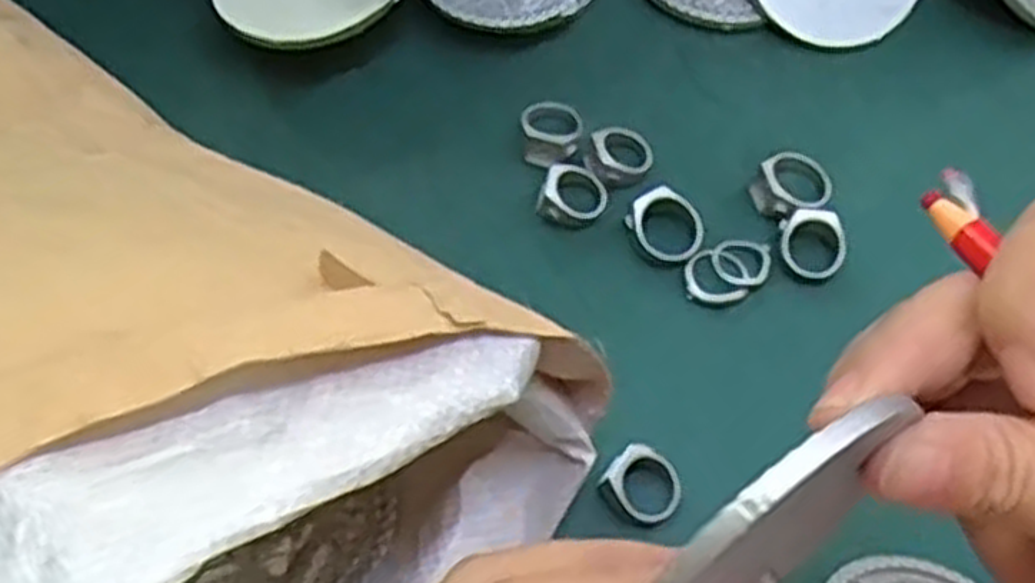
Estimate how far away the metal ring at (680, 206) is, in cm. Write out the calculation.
Opposite edges: (647, 191), (685, 261)
Real span ≈ 2.9 cm
Span in pixels = √((685 - 647)² + (261 - 191)²) = 80 px
Focal length ≈ 1070 px
Distance = focal length × real span / span in pixels = 1070 × 2.9 / 80 = 38.8 cm
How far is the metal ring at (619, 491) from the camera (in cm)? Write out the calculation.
Opposite edges: (609, 463), (675, 511)
Real span ≈ 2.5 cm
Span in pixels = √((675 - 609)² + (511 - 463)²) = 82 px
Distance = focal length × real span / span in pixels = 1070 × 2.5 / 82 = 32.6 cm
